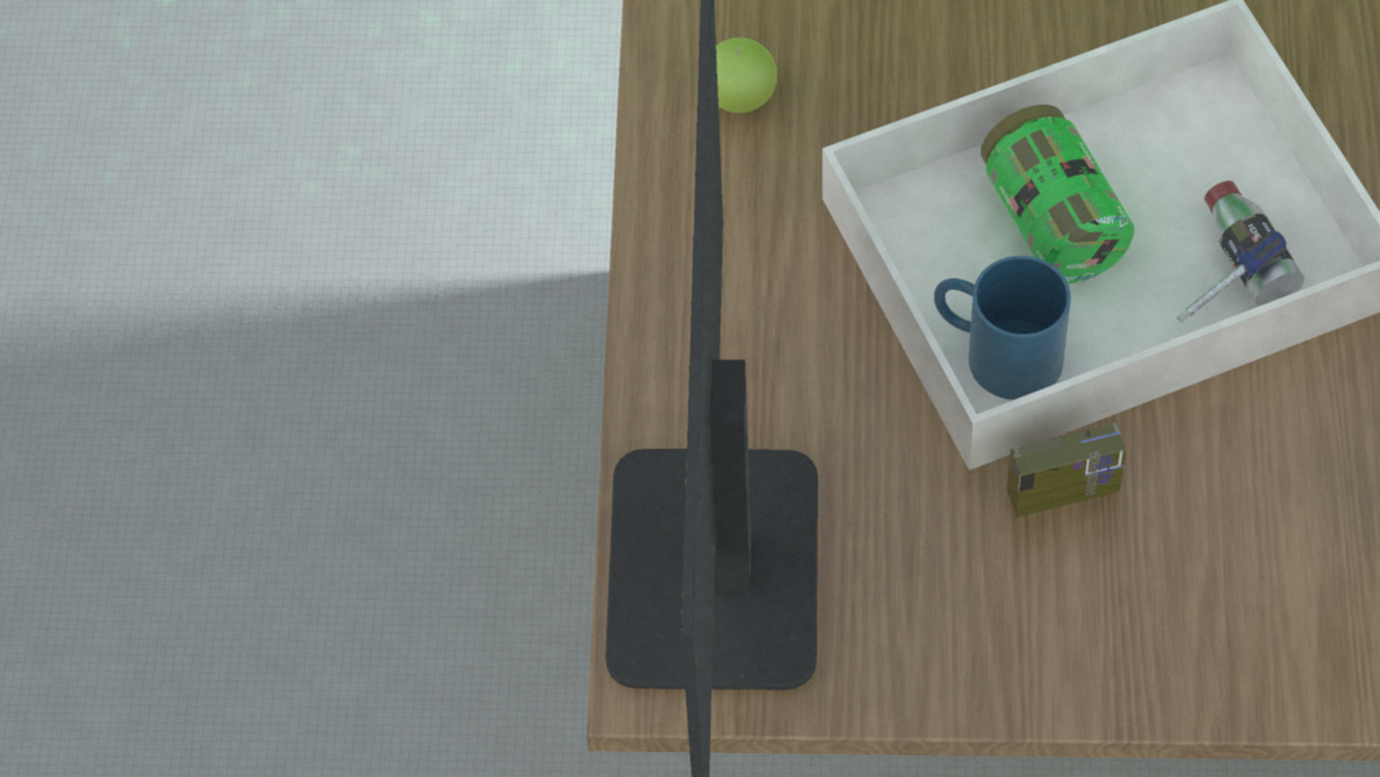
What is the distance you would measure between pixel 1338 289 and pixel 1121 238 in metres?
0.186

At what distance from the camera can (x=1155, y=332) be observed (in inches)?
115.18

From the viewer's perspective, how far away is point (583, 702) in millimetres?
3566

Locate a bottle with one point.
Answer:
[1244,231]

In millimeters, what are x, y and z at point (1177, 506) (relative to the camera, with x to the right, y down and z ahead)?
(401, 97, 2840)

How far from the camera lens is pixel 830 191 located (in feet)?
9.764

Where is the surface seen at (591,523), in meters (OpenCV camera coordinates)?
(-0.105, 0.143, 3.677)

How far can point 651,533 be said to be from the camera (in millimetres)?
2830

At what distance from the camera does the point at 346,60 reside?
157.92 inches

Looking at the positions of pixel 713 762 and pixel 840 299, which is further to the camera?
pixel 713 762

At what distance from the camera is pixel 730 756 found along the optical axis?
3528 mm

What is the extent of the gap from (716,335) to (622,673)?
282 millimetres

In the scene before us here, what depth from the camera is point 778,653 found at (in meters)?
2.769

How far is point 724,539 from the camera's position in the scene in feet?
8.932

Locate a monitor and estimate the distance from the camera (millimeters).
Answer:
(725, 521), 2697 millimeters

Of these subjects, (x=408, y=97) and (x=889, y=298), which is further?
(x=408, y=97)

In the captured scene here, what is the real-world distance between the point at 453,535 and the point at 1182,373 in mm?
1050

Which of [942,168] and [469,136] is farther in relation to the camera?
[469,136]

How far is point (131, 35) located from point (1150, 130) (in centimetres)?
147.1
